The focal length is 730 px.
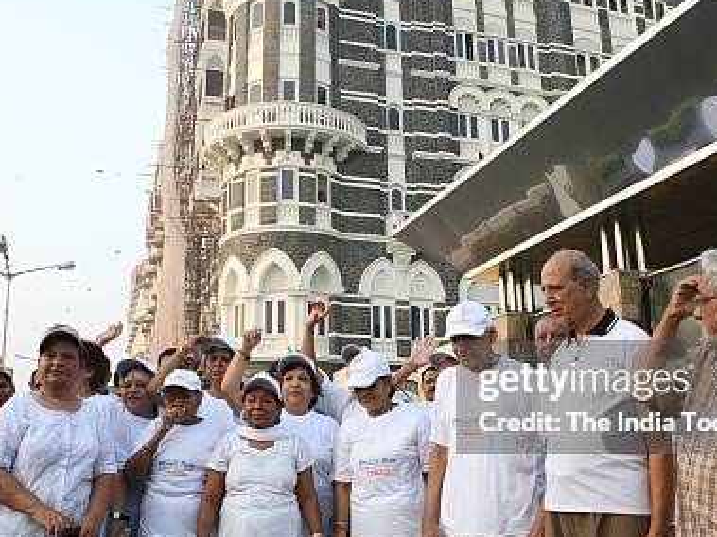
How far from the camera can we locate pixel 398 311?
2803cm

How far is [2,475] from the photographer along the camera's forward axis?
11.9ft

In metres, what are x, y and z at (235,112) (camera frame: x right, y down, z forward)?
(-4.57, -5.79, 26.86)

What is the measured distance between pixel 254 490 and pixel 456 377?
1342 mm

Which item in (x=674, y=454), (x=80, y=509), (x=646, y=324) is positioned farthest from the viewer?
(x=646, y=324)

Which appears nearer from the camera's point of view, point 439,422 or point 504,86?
point 439,422

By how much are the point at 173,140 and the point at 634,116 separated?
38.1 m

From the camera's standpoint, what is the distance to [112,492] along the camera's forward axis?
3.96 metres

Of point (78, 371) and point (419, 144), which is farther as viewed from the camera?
point (419, 144)

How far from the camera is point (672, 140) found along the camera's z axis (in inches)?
488

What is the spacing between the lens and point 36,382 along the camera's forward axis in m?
4.42

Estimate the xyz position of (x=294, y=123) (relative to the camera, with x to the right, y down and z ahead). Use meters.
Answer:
(-2.36, -5.30, 26.56)

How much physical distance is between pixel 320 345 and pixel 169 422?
72.5 ft

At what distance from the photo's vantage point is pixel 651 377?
3143 millimetres

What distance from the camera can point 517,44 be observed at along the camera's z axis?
107 feet

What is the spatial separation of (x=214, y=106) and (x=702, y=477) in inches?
1241

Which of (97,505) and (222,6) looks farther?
(222,6)

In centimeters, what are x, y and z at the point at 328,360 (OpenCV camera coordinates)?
(-112, 336, 2657)

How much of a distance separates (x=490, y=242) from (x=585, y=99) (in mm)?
6140

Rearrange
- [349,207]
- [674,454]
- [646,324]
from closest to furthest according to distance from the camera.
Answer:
[674,454], [646,324], [349,207]

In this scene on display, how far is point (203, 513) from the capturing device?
4249mm

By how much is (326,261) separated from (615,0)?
65.7ft

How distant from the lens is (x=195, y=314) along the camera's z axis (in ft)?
112
